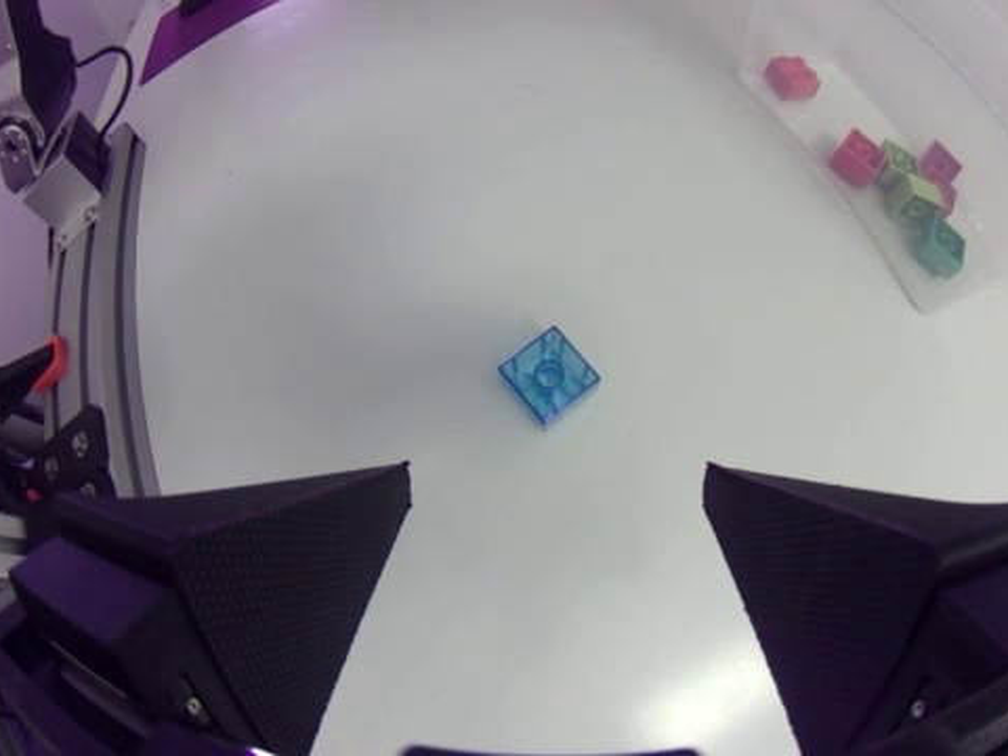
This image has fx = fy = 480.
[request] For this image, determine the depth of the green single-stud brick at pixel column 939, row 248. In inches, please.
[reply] Its depth is about 8.2 inches.
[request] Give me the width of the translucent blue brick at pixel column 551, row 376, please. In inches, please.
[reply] 1.2 inches or so.
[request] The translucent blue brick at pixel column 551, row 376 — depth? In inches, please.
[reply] I'd say 8.1 inches.
